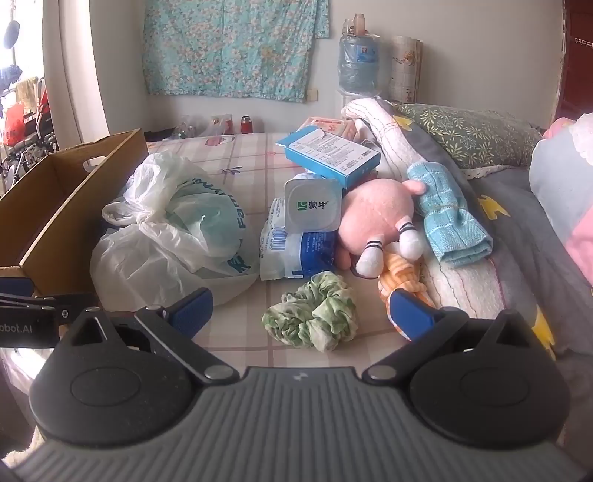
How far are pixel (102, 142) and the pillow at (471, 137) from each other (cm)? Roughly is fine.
80 cm
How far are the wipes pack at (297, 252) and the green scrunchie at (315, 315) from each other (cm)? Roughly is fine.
8 cm
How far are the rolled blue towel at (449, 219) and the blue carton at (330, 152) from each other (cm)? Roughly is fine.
18 cm
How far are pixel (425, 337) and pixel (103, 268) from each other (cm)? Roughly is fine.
30 cm
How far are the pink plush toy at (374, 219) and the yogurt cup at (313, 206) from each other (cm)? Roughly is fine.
7 cm
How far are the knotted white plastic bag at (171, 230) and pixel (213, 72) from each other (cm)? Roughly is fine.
188 cm
